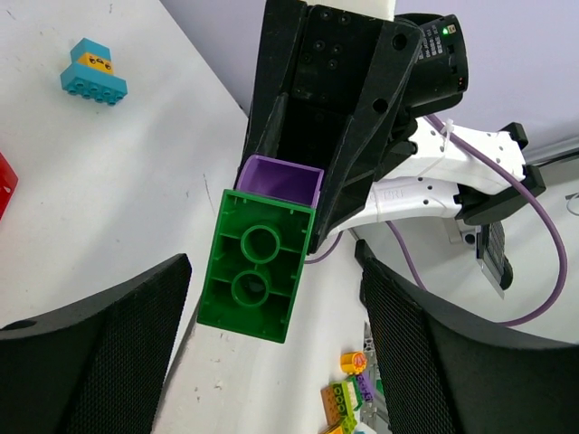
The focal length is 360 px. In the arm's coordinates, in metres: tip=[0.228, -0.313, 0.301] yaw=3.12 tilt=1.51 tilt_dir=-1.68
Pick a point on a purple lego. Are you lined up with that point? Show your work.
Purple lego: at (274, 178)
Going straight down, the gripper lands at: (0, 349)
Gap right in the picture ≈ -0.014 m, ignoring height (the point only appears right of the landing spot because of the viewpoint)
Gap up in the picture ≈ 0.032 m
Picture right, in the arm's axes = (cos(yaw), sin(yaw)) = (cos(3.12), sin(3.12)) = (-1.000, 0.022)
Picture up, in the arm's axes = (-sin(yaw), cos(yaw)) = (-0.022, -1.000)
Move = gap right × picture right + gap up × picture up = -0.014 × (-1.000, 0.022) + 0.032 × (-0.022, -1.000) = (0.013, -0.032) m
New position = tip + move = (0.228, -0.313) + (0.013, -0.032) = (0.241, -0.345) m
Length of the move = √(0.013² + (-0.032)²) = 0.035 m
Lined up (within 0.02 m)? 0.035 ≥ 0.02, so no
